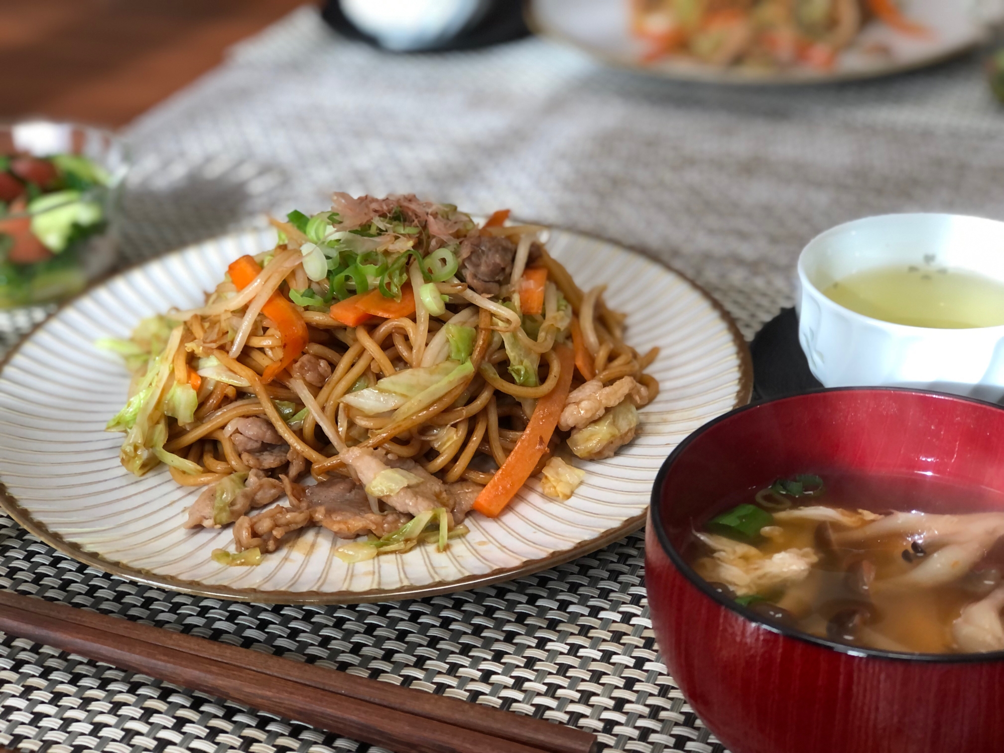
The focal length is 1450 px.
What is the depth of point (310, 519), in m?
0.42
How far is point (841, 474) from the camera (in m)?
0.38
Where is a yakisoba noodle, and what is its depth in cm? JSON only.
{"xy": [380, 378], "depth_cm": 45.3}
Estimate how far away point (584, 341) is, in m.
0.48
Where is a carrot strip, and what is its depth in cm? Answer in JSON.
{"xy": [528, 442], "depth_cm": 44.0}
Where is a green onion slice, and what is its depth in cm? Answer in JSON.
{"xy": [741, 522], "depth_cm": 36.4}
